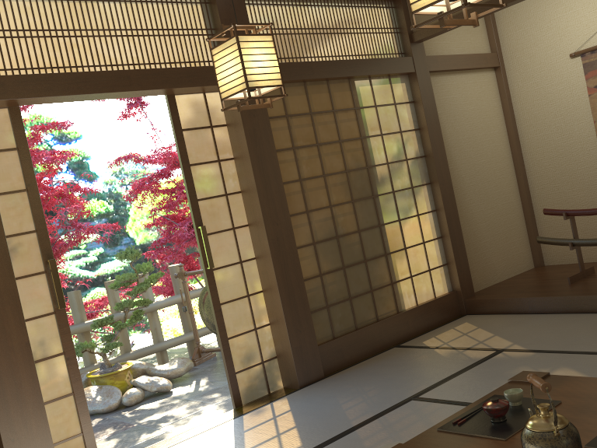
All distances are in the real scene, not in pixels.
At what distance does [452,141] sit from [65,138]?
21.2 ft

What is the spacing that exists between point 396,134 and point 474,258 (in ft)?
4.79

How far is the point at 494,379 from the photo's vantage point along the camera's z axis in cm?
424

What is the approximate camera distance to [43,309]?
13.2 feet

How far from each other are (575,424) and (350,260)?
3.16 metres

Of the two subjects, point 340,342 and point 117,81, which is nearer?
point 117,81

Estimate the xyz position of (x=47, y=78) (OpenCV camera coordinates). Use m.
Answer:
(-1.47, -0.85, 4.00)

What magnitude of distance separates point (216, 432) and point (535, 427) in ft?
8.59

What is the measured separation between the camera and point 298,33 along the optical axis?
17.9 ft

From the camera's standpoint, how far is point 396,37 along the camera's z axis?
6.23 meters

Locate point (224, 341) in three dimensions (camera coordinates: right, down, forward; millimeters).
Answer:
(-521, 821, 4809)

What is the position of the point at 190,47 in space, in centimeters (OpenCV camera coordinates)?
(-75, -123, 478)

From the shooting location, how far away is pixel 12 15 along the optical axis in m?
4.00

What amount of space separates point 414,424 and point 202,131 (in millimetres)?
2467

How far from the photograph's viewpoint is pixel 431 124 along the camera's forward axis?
20.6 ft

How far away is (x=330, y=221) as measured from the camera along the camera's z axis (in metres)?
5.46

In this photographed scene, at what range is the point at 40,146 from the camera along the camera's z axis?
10353mm

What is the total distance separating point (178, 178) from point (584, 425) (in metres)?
9.49

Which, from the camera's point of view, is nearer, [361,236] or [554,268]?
[361,236]

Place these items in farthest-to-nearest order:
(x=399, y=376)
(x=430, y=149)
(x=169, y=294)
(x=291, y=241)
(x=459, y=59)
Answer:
(x=169, y=294) → (x=459, y=59) → (x=430, y=149) → (x=291, y=241) → (x=399, y=376)

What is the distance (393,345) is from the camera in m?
5.69

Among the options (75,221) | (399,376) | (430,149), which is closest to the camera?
(399,376)

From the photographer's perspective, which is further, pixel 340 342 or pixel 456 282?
pixel 456 282
